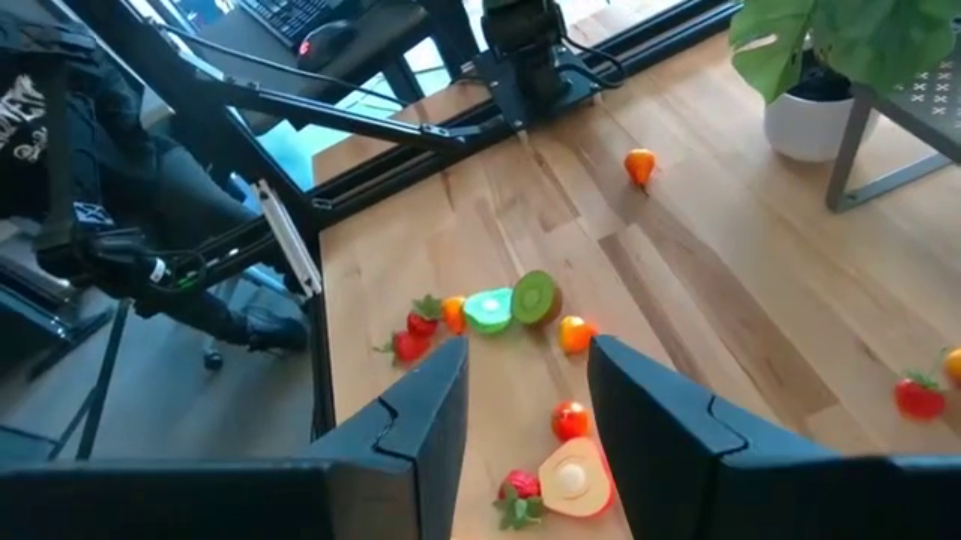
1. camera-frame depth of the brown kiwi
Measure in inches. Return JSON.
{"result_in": 17.5}
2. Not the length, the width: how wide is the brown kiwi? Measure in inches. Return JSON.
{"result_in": 1.8}
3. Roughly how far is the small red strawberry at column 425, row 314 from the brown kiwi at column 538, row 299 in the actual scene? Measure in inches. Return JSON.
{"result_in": 4.6}
